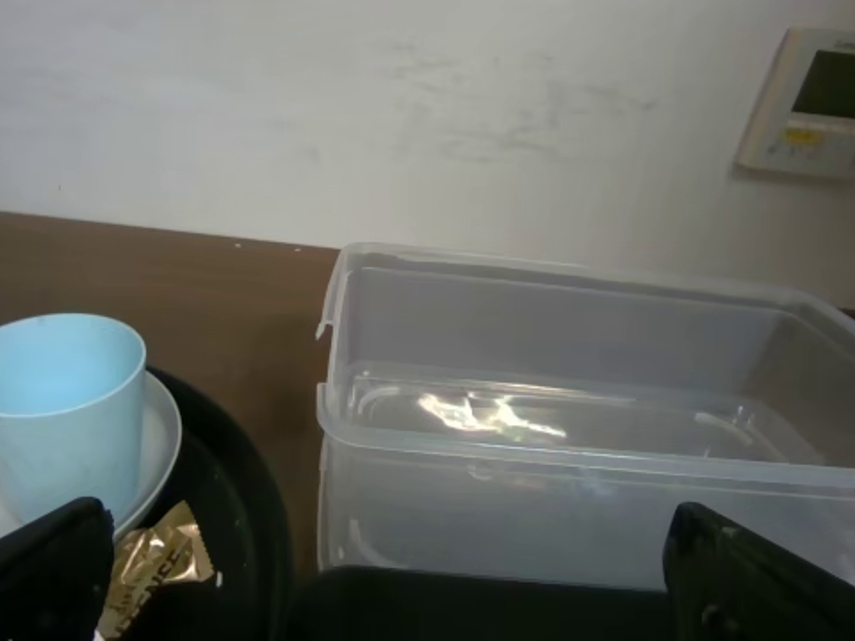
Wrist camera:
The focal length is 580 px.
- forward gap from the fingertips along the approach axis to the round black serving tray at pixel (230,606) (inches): 4.2
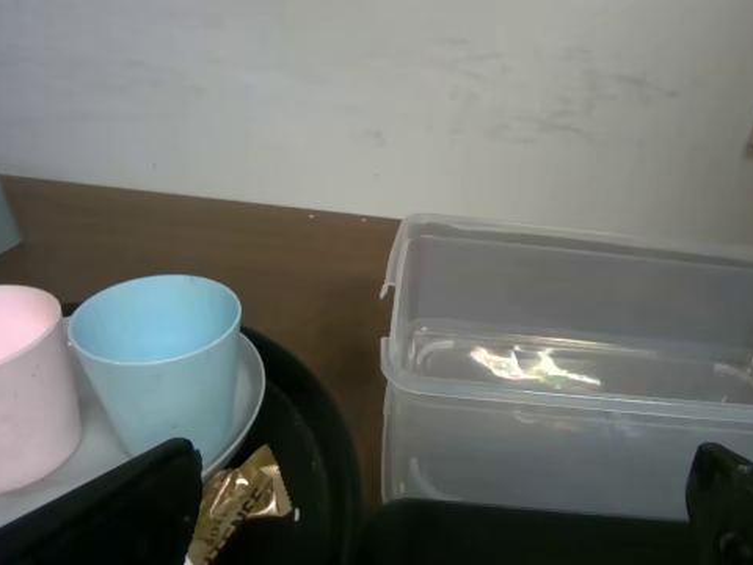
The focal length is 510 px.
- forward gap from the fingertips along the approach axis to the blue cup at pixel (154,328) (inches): 7.1
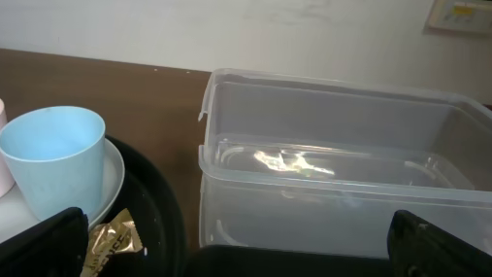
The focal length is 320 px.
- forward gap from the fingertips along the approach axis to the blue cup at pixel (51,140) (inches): 6.9
